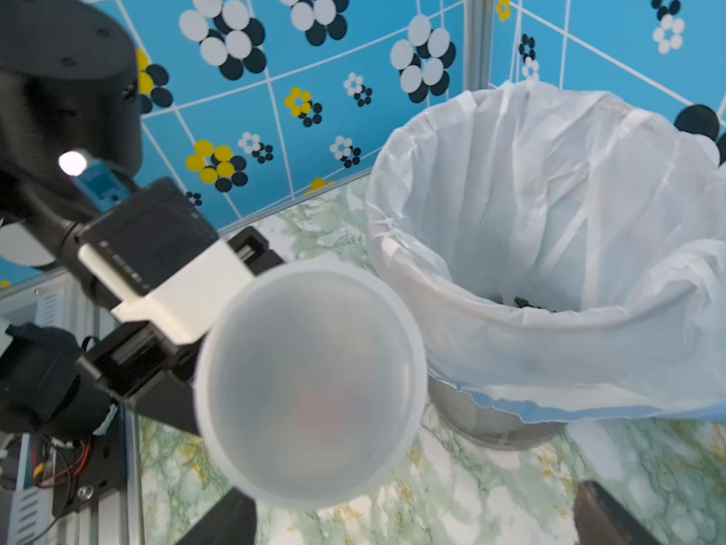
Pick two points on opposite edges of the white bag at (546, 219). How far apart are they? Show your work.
Actual size: about 25.2 cm
Edge pixels: (514, 85), (592, 408)
Apparent size = sqrt((592 - 514)^2 + (408 - 85)^2) = 332 px
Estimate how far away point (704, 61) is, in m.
0.435
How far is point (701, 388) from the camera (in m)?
0.193
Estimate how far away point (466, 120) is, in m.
0.331
